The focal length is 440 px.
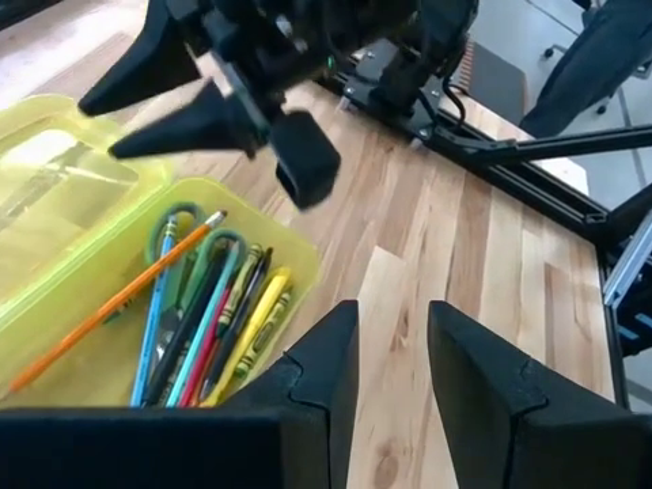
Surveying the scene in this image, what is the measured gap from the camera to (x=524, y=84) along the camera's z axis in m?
2.831

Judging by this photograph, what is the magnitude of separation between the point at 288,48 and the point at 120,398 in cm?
24.3

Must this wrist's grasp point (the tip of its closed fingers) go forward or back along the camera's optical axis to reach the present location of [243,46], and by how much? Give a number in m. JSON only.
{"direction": "forward", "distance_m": 0.132}

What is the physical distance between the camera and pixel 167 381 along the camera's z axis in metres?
0.307

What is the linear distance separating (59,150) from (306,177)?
0.867ft

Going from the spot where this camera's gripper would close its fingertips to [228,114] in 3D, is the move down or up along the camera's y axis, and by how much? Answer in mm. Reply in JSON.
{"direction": "up", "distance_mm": 89}

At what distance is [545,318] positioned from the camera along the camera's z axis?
0.489 meters

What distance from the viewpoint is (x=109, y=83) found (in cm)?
25.0

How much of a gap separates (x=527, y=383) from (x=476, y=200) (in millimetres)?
532

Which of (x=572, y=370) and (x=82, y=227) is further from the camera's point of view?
(x=572, y=370)

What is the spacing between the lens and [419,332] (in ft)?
1.359

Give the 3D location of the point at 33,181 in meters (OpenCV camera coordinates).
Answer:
(-0.226, -0.049, 0.357)

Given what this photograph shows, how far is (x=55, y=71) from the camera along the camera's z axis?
1.385ft

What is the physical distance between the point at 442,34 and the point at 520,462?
0.497 metres

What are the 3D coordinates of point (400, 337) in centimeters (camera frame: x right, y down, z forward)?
(6.9, 8.6, 40.4)

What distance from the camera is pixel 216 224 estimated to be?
1.253 ft

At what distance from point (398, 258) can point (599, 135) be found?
0.298 metres

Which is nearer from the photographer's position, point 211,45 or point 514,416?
point 514,416

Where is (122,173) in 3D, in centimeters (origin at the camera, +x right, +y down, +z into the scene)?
(-17.3, -6.1, 39.0)

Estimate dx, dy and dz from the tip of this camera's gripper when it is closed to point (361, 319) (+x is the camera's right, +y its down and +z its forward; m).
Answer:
(0.015, 0.049, 0.291)

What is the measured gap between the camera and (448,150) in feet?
1.890

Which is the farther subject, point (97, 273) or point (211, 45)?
point (97, 273)

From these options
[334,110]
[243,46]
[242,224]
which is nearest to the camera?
[243,46]

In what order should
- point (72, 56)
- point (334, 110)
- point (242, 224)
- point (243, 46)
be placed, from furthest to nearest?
point (334, 110) > point (72, 56) > point (242, 224) > point (243, 46)

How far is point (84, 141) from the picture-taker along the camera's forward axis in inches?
15.43

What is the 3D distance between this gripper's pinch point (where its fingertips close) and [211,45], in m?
0.214

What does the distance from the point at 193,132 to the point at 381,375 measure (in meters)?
0.248
